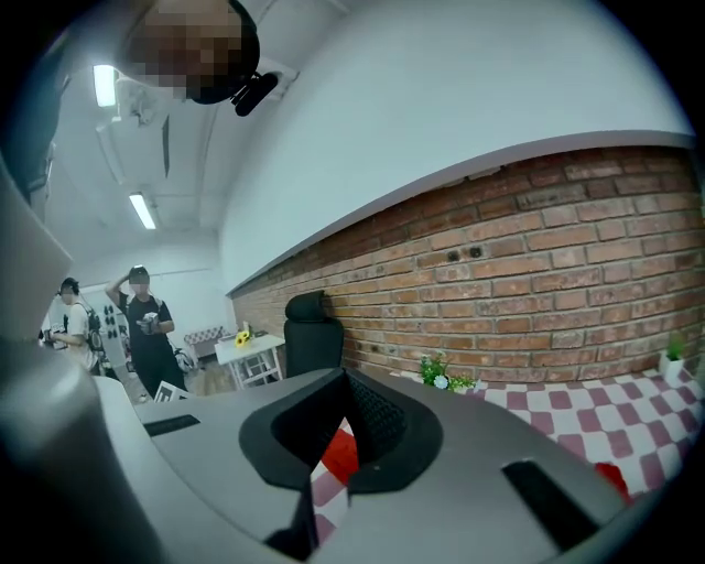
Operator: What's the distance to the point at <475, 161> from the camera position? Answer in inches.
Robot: Roughly 11.8 inches.
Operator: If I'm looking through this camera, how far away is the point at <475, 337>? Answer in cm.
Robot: It's 45.9 centimetres away.
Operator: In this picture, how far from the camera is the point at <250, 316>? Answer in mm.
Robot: Close to 2323 millimetres.
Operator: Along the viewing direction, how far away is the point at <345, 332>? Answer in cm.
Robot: Close to 88.8 centimetres.
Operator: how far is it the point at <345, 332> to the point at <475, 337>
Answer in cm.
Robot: Around 61.4 centimetres.
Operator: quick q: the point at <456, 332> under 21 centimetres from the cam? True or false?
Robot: False.
